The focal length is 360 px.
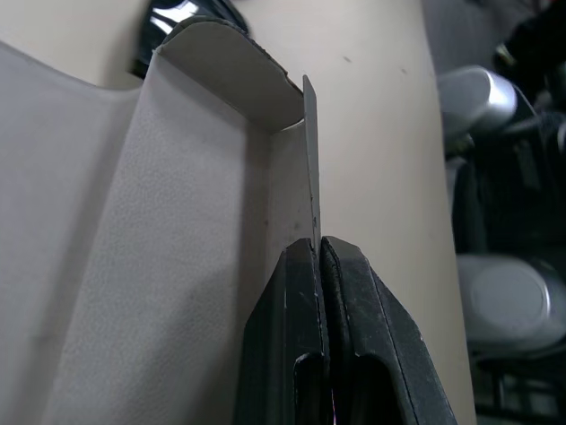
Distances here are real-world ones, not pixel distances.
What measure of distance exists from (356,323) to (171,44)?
11.5cm

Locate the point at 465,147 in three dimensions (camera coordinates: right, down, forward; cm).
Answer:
(22.4, -8.0, 42.5)

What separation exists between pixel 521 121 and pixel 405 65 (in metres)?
0.24

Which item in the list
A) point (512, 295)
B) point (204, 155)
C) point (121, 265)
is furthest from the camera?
point (512, 295)

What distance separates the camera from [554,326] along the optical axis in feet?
0.96

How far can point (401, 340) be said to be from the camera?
6.1 centimetres

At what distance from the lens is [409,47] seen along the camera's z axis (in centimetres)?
23.4

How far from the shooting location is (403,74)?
22.3 cm

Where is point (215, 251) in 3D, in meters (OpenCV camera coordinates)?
(-0.021, 0.013, 0.112)

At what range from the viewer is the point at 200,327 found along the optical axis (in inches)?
3.75

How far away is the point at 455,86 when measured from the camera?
42.0 cm

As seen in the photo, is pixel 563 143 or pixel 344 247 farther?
pixel 563 143

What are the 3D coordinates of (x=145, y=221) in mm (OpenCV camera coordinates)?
(-39, 3, 99)

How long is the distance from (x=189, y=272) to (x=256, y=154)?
0.06 meters

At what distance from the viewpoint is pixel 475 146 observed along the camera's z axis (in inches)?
16.21

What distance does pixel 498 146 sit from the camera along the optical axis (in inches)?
15.02

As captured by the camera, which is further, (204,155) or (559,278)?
(559,278)

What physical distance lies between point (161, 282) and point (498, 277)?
33.2 centimetres

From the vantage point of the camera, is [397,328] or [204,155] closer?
[397,328]

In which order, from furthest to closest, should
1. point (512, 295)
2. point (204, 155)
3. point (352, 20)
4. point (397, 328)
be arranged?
point (512, 295) → point (352, 20) → point (204, 155) → point (397, 328)

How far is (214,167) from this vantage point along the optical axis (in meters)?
0.13

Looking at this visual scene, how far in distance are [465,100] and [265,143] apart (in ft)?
1.17
